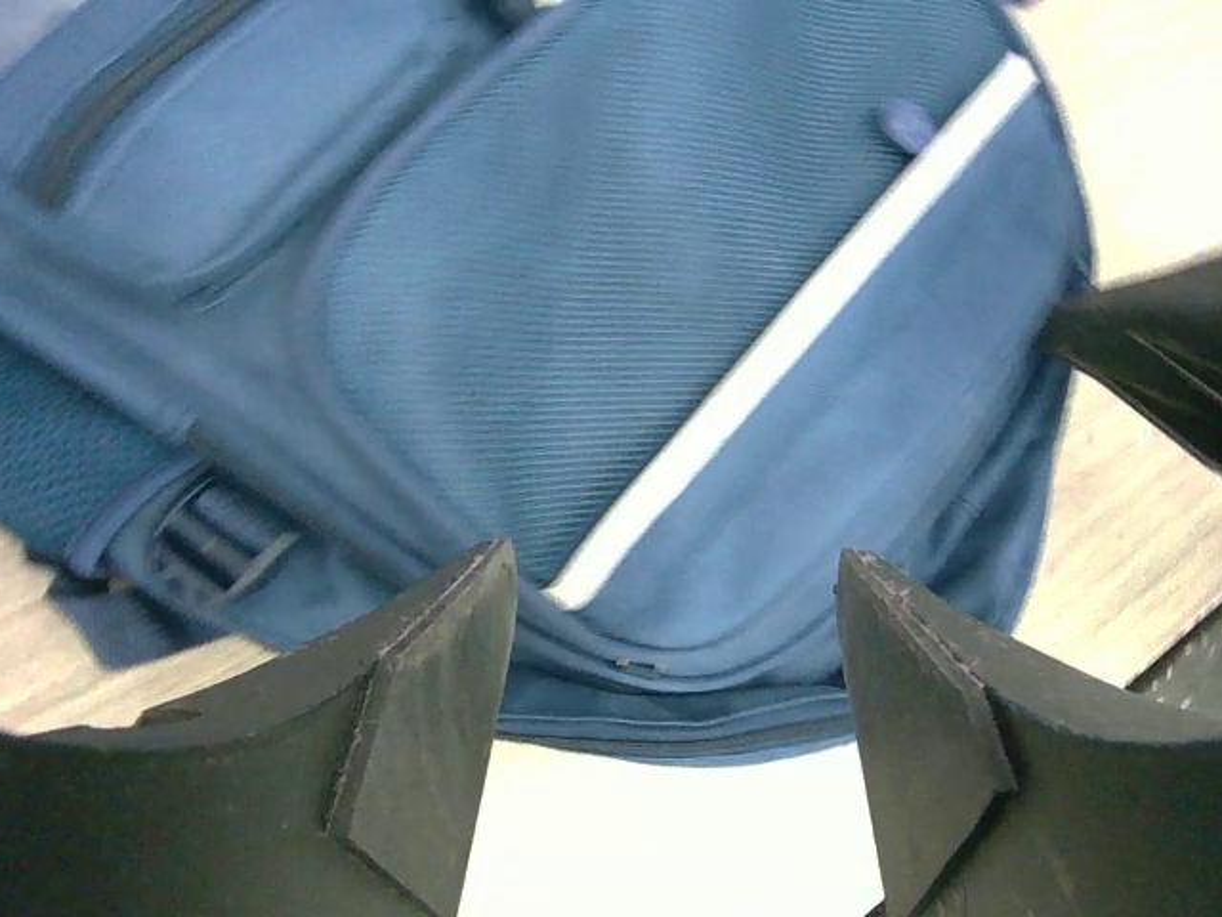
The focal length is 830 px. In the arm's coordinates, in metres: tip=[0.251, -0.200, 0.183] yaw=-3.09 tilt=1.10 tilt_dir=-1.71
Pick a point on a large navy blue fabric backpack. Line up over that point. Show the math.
Large navy blue fabric backpack: at (380, 281)
Where the gripper would land: (586, 578)
Error right in the image ≈ -0.052 m
Error up in the image ≈ 0.070 m
Image right, in the arm's axes = (cos(yaw), sin(yaw)) = (cos(-3.09), sin(-3.09)) = (-0.999, -0.052)
Image up, in the arm's axes = (-sin(yaw), cos(yaw)) = (0.052, -0.999)
Move = error right × image right + error up × image up = -0.052 × (-0.999, -0.052) + 0.070 × (0.052, -0.999) = (0.056, -0.067) m
New position = tip + move = (0.251, -0.200) + (0.056, -0.067) = (0.307, -0.267) m
Distance to move = √(0.056² + (-0.067)²) = 0.087 m
Already lined up (within 0.02 m)? 0.087 ≥ 0.02, so no
